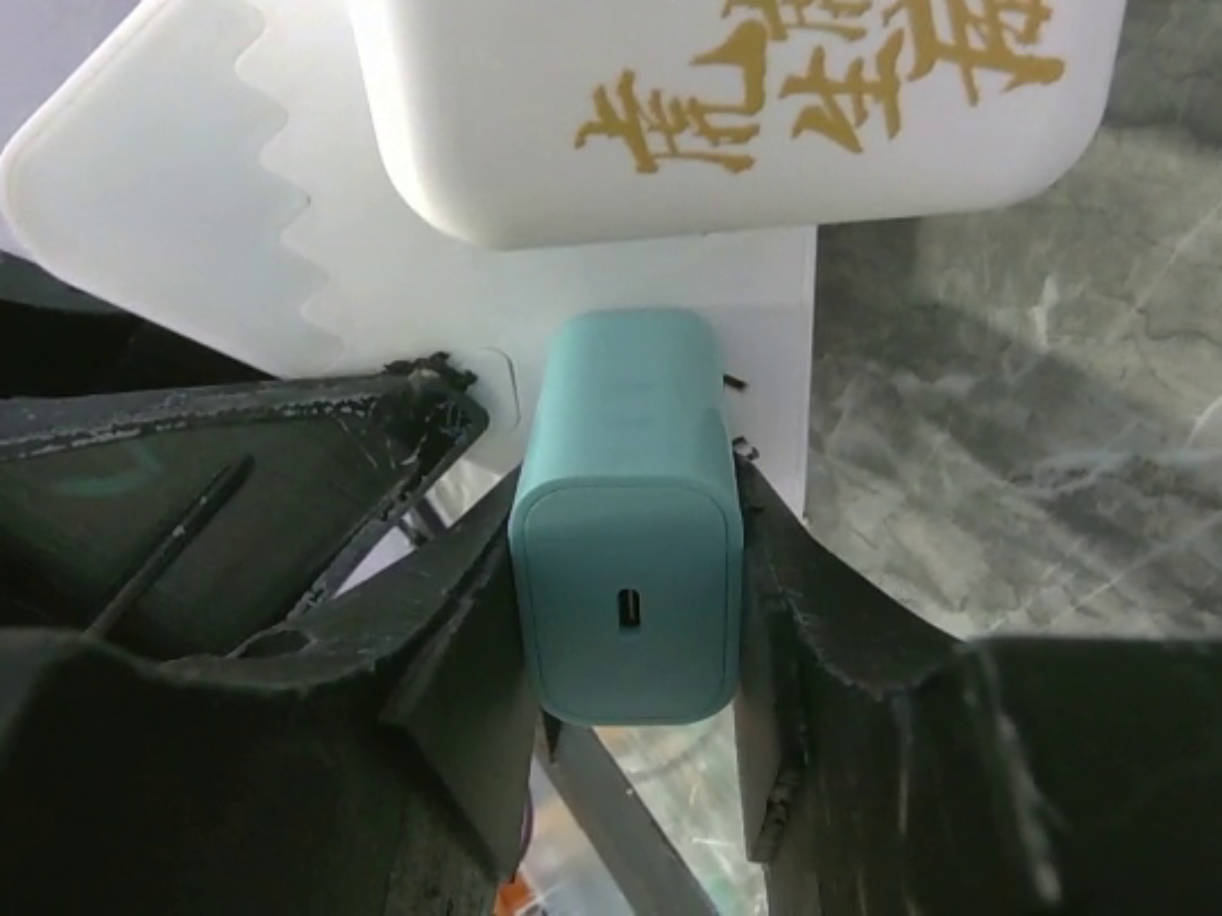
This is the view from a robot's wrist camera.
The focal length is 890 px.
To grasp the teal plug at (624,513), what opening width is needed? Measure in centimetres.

about 3 centimetres

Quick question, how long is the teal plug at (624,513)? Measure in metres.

about 0.06 metres

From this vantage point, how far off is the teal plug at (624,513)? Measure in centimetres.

about 11 centimetres

